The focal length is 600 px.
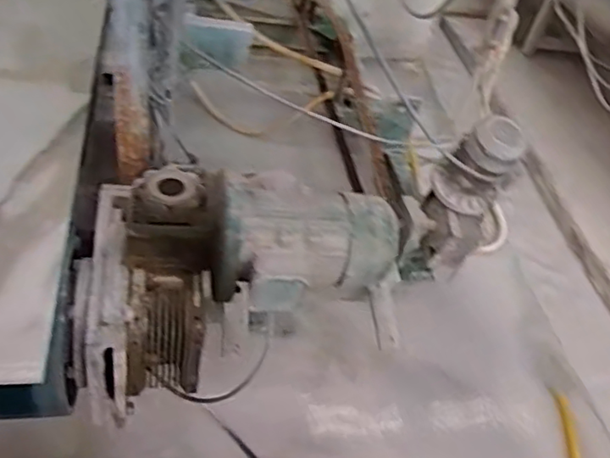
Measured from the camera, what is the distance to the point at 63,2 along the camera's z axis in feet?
3.773

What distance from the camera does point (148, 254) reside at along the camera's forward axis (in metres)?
0.795

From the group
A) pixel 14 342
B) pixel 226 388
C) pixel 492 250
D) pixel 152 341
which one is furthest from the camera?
pixel 492 250

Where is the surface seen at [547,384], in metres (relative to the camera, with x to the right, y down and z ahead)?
(0.667, 0.427, 1.652)

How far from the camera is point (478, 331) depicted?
183.5cm

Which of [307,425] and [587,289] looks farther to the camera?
[587,289]

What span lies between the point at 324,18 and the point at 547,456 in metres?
1.507

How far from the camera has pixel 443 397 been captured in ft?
5.219

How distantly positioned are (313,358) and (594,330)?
3.257 ft

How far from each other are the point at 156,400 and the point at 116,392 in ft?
1.656

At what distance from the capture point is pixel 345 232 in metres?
0.828

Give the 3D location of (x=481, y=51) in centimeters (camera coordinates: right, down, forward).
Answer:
(59.1, -59.3, 200.9)

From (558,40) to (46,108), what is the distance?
229.0cm

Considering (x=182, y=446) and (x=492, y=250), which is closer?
(x=182, y=446)

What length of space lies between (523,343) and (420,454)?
499 mm

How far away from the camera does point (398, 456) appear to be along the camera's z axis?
4.764 ft

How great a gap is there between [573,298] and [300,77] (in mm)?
1206

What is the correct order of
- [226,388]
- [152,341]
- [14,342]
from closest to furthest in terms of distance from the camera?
[14,342] < [152,341] < [226,388]

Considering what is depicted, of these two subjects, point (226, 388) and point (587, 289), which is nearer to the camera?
point (226, 388)

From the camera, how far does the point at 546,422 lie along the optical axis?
1.574 meters

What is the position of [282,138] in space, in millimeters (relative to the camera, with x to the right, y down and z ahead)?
(-75, -302, 2011)

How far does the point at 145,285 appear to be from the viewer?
0.854 m

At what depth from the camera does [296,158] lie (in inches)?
81.51
